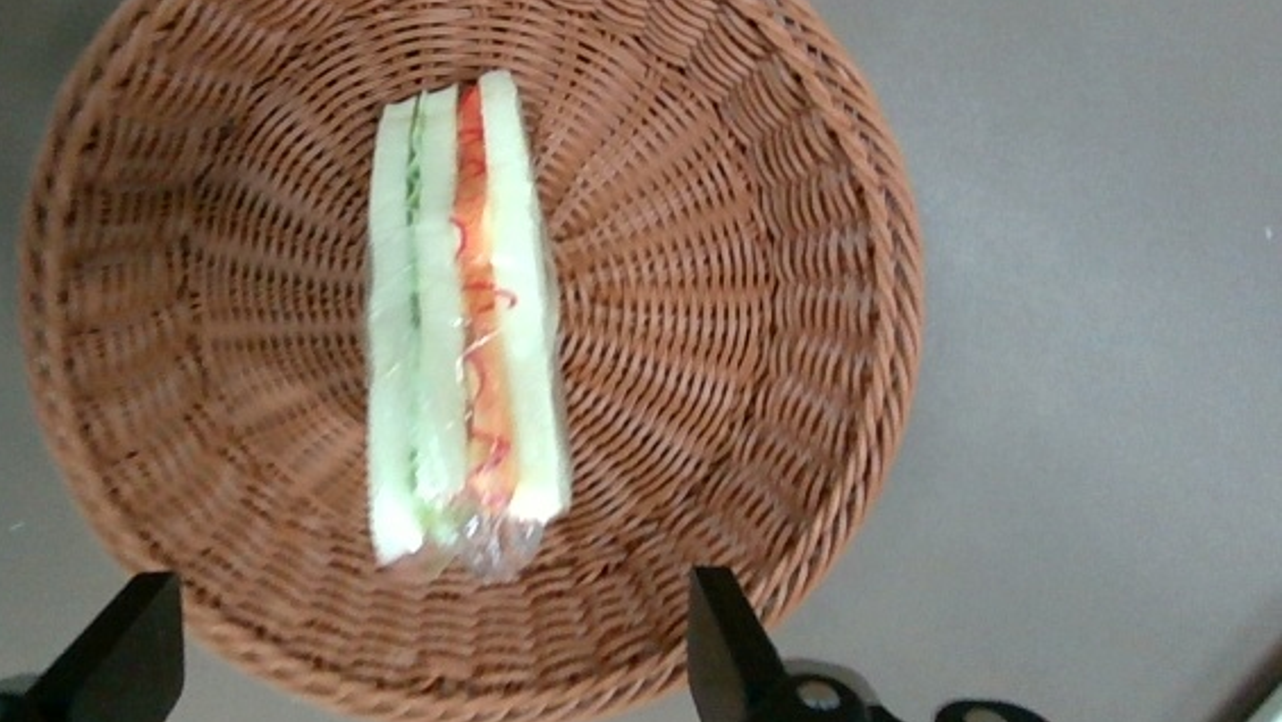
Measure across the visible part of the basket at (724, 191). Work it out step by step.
Physical size ≈ 28.9 cm
Edges: (21, 292), (920, 292)
Size in pixels = 920 - 21 = 899 px
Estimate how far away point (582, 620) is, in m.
0.322
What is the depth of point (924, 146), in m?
0.329
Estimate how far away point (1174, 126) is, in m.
0.328
